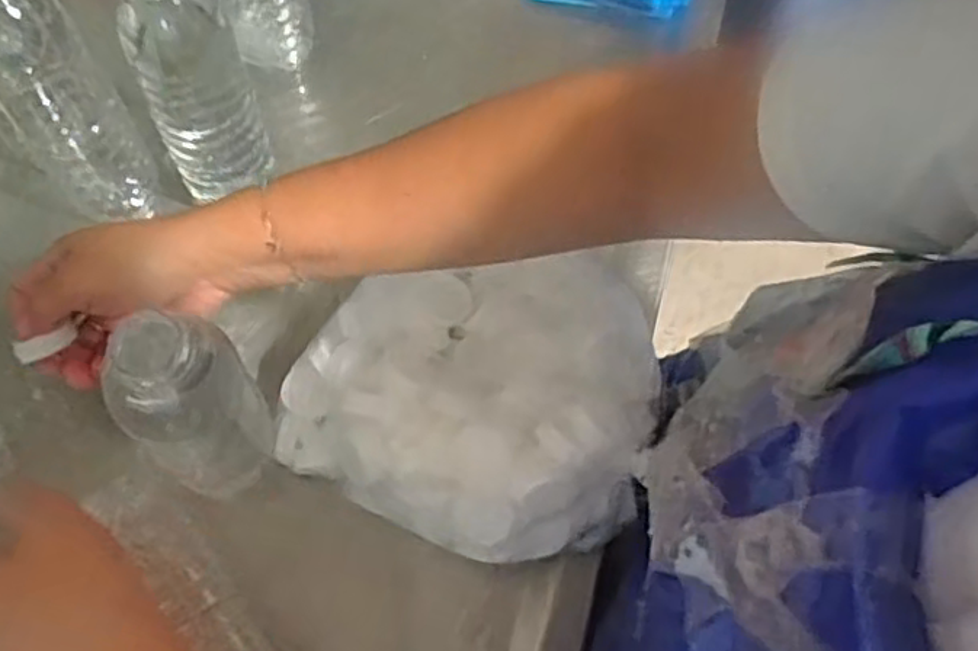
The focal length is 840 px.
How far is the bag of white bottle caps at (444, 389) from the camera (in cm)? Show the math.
Edge pixels: (279, 403), (660, 403)
True size ≈ 20.8 cm
Size in pixels = 660 − 279 = 381 px
Distance = focal length × true size ÷ size in pixels = 840 × 20.8 ÷ 381 = 45.9 cm
